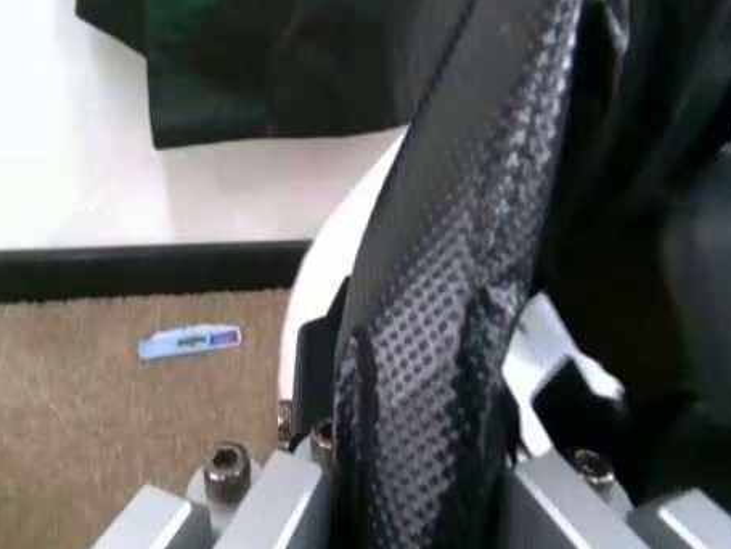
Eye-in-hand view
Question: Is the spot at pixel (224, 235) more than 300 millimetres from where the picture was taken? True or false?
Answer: true

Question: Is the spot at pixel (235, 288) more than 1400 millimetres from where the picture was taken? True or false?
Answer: false

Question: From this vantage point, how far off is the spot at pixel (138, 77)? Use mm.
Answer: That's 439 millimetres.

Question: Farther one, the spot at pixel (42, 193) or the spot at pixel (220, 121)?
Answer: The spot at pixel (42, 193) lies farther out.

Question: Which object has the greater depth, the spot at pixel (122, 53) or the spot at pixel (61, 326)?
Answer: The spot at pixel (61, 326), by depth.

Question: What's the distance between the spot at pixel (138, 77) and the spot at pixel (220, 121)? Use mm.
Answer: ~109 millimetres

